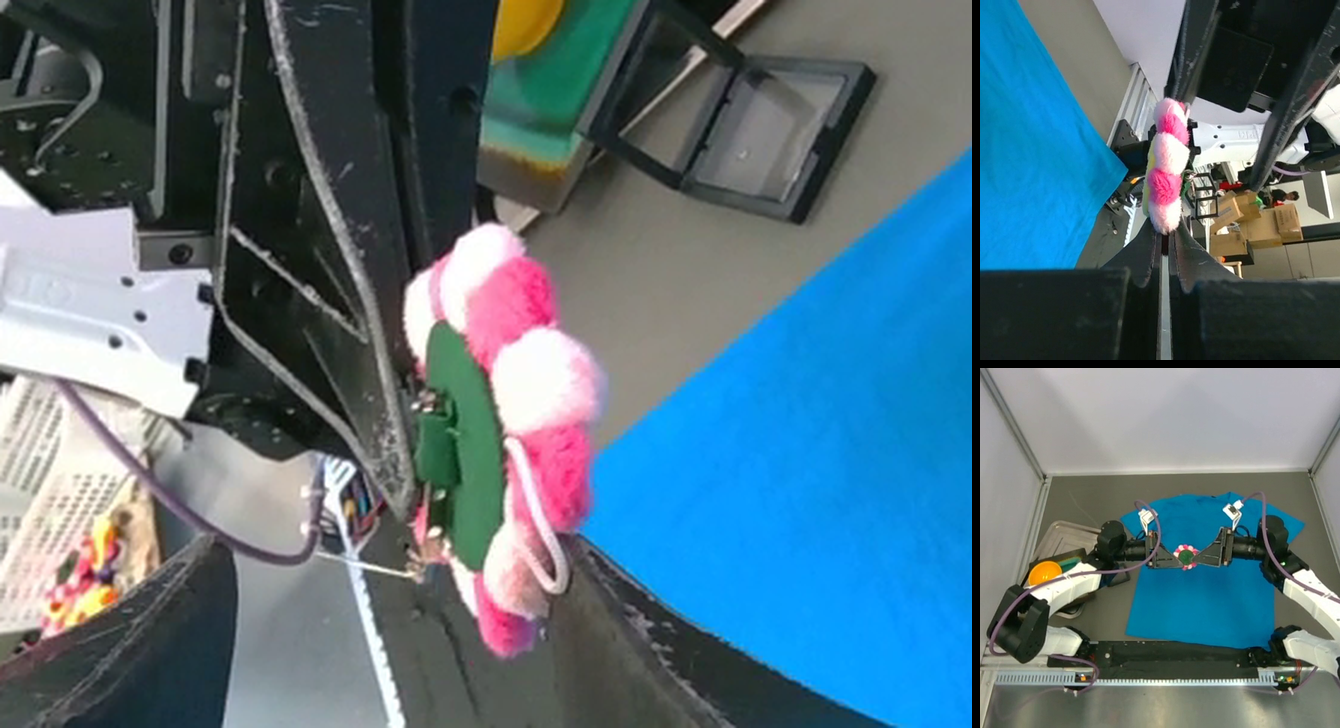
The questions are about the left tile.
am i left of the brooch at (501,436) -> yes
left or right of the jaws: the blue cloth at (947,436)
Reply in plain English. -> To grasp the blue cloth at (947,436), the jaws have to slide right.
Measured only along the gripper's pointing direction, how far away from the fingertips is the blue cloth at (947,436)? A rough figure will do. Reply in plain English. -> Projected onto the approach axis, the distance from the fingertips to the blue cloth at (947,436) comes to 5 in.
